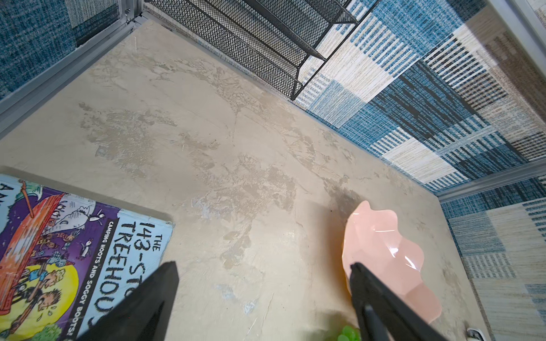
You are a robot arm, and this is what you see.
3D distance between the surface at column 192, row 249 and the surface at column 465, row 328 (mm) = 717
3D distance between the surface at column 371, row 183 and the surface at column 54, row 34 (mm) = 770
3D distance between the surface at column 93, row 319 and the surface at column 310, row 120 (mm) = 552
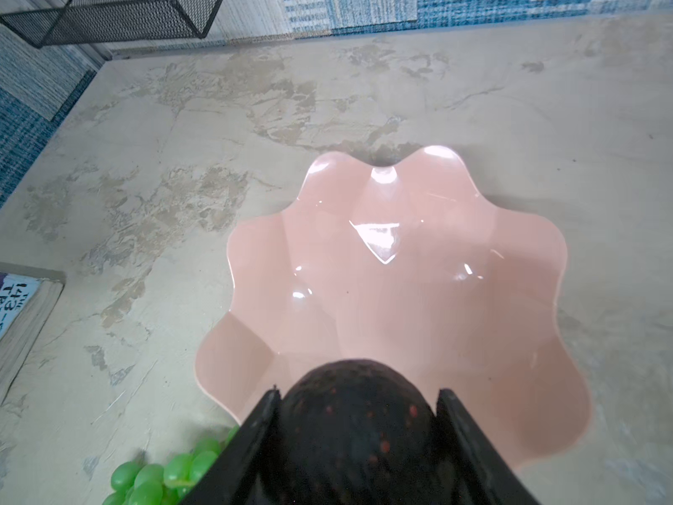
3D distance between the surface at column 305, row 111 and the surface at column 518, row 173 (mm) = 262
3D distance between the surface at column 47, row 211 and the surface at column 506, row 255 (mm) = 590
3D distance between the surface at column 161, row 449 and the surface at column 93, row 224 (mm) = 294
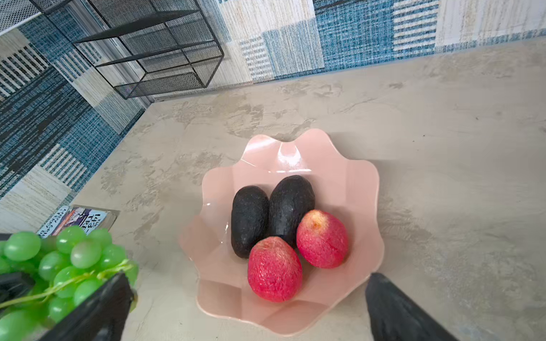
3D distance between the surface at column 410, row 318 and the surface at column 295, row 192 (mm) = 231
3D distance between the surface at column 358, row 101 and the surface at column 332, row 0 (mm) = 200
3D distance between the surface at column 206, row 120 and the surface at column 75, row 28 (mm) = 491
